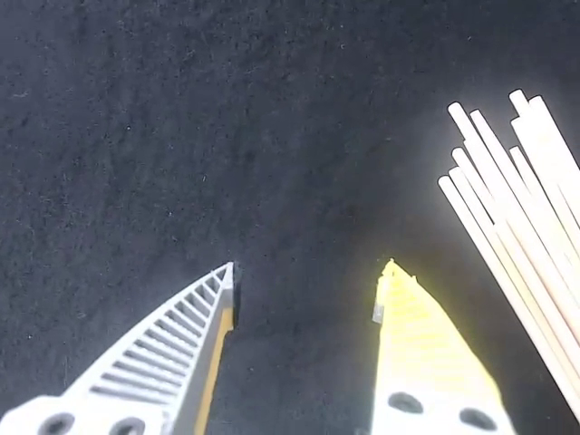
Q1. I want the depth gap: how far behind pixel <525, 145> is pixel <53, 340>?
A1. ~40 mm.

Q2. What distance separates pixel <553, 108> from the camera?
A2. ~207 mm.

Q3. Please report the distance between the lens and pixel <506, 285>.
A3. ~201 mm.

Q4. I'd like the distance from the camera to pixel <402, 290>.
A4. ~118 mm.

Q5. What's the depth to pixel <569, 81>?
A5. ~207 mm.

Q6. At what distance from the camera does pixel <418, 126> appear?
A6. ~220 mm.

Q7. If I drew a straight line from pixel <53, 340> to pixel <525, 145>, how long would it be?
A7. ~283 mm.

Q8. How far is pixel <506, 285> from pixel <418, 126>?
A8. ~91 mm.

